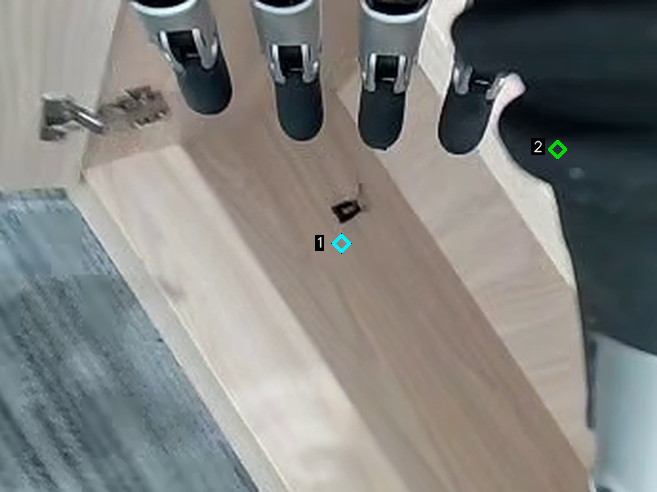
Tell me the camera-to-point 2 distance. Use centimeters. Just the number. 6.2
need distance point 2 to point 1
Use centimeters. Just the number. 58.5
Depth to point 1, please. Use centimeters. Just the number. 64.7
